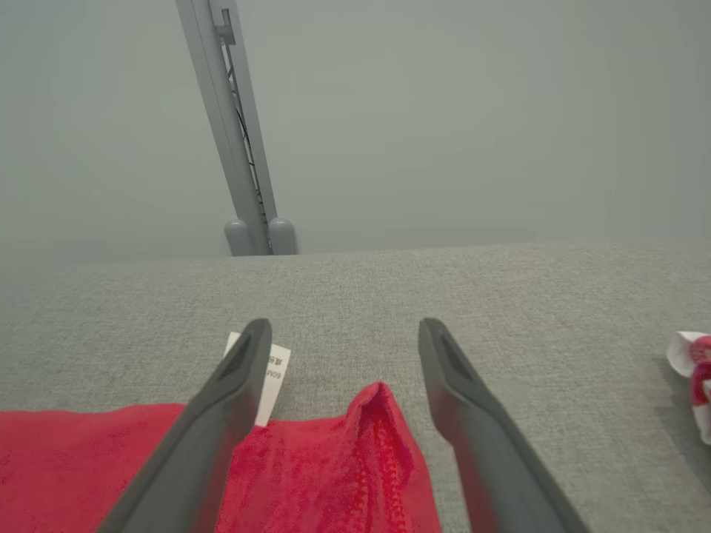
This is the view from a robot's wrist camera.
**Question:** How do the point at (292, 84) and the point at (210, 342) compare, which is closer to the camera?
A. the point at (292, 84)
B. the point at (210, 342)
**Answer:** B

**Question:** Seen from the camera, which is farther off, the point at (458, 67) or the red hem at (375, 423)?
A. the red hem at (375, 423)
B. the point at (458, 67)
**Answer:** B

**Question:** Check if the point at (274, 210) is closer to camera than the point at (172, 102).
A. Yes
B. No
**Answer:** B

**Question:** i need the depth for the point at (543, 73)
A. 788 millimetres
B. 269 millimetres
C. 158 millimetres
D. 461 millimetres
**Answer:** D

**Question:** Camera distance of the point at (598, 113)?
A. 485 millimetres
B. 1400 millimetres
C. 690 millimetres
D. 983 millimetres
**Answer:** A

